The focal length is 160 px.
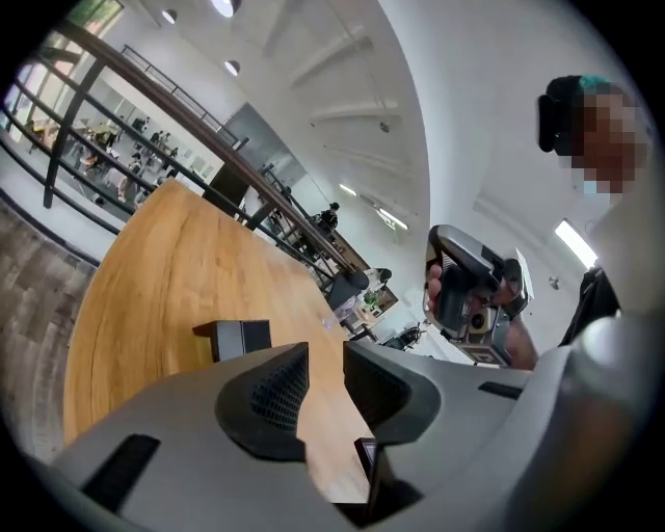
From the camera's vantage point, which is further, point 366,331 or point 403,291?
point 403,291

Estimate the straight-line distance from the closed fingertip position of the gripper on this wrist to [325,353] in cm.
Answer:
53.7

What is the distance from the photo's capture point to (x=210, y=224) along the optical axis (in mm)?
487

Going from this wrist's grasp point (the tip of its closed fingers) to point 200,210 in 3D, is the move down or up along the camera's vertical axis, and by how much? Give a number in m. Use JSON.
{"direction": "up", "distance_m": 0.266}

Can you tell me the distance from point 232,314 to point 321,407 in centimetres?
34.2

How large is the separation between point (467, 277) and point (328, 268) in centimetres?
192.7

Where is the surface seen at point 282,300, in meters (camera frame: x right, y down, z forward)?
(-0.186, 0.133, 0.582)

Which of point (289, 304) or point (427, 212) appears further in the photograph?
point (427, 212)

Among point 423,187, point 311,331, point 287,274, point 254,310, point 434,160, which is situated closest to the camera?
point 254,310

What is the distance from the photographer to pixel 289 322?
1.717 ft

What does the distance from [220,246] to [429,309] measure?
0.594 metres

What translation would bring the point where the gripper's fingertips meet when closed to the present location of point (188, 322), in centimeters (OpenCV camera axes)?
(-27.9, 5.5, 12.0)

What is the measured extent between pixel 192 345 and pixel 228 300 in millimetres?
159

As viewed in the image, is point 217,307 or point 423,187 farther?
point 423,187

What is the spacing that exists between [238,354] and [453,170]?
221.9cm

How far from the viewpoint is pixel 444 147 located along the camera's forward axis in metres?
1.012

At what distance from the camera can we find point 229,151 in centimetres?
56.4

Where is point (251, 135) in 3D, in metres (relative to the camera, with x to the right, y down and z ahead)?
(-2.718, -4.549, 4.163)

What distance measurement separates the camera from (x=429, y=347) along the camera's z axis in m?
3.433

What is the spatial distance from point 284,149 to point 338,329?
655.0 centimetres

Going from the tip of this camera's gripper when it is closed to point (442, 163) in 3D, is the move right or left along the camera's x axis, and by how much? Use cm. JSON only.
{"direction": "right", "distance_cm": 104.5}

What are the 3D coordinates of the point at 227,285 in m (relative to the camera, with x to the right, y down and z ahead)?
(-0.289, 0.053, 0.391)

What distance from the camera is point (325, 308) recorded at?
92.0 centimetres

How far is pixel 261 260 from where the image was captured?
2.177ft

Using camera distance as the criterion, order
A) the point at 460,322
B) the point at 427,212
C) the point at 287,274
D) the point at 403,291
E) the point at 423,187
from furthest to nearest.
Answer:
1. the point at 403,291
2. the point at 427,212
3. the point at 423,187
4. the point at 287,274
5. the point at 460,322

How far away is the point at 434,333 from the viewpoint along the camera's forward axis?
3508 mm

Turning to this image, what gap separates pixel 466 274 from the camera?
0.505 ft
